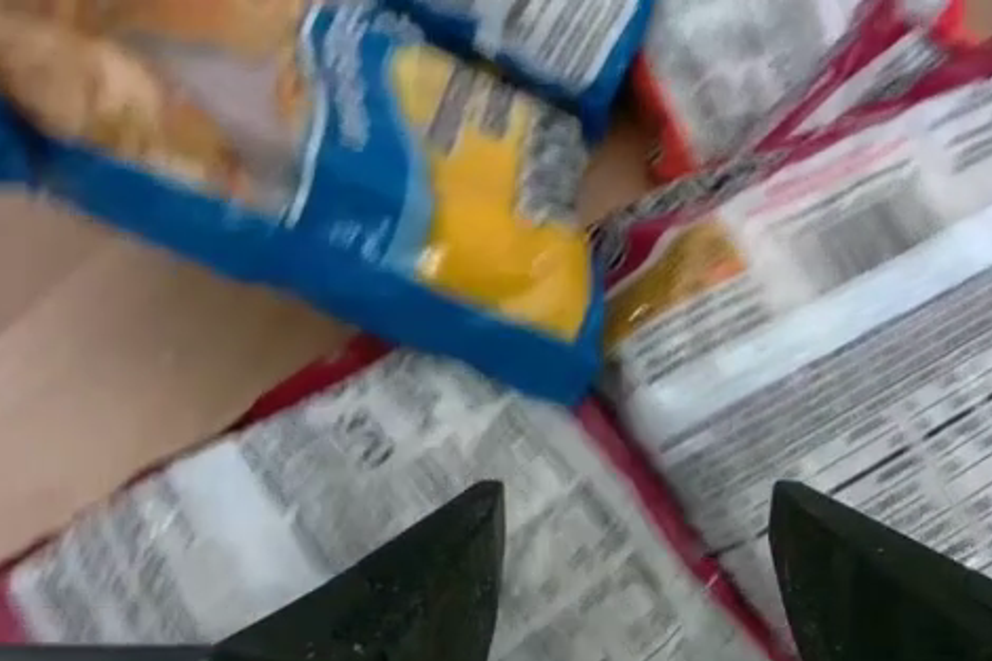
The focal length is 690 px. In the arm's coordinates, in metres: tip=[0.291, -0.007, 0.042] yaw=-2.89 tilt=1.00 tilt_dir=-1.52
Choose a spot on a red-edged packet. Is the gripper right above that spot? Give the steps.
Red-edged packet: pixel (925, 326)
Where the gripper would land: (597, 551)
Offset right in the picture ≈ 0.058 m
Offset up in the picture ≈ 0.041 m
Picture right, in the arm's axes = (cos(yaw), sin(yaw)) = (cos(-2.89), sin(-2.89)) = (-0.969, -0.249)
Picture up, in the arm's axes = (-sin(yaw), cos(yaw)) = (0.249, -0.969)
Move = offset right × picture right + offset up × picture up = 0.058 × (-0.969, -0.249) + 0.041 × (0.249, -0.969) = (-0.046, -0.054) m
Goal = tip + move = (0.291, -0.007) + (-0.046, -0.054) = (0.245, -0.061) m
Length of the move = √((-0.046)² + (-0.054)²) = 0.071 m
Lined up (within 0.02 m)? 0.071 ≥ 0.02, so no
